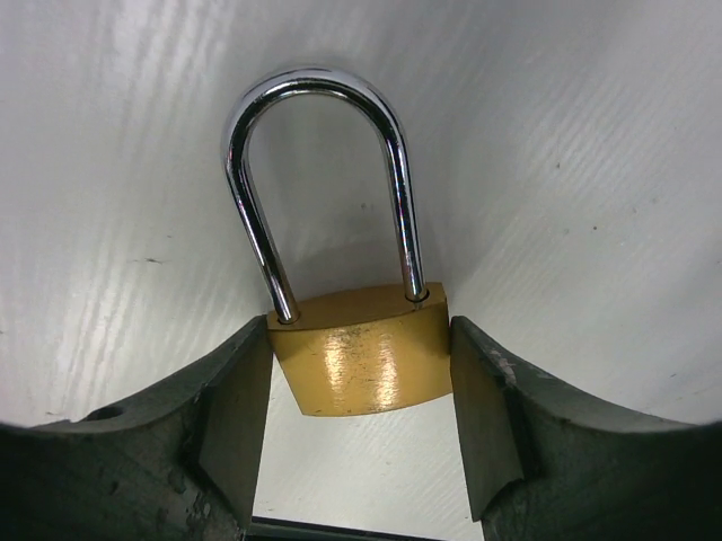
Prompt: Is the brass padlock less broad than 3 cm? True or false?
Response: false

Prompt: Please state how far the brass padlock @ <364, 349> has to travel left/right, up/down and forward/back, in directions relative to the camera, to get to the steel shackle @ <327, 81>.
Response: left by 0.9 cm, then up by 7.1 cm, then back by 3.1 cm

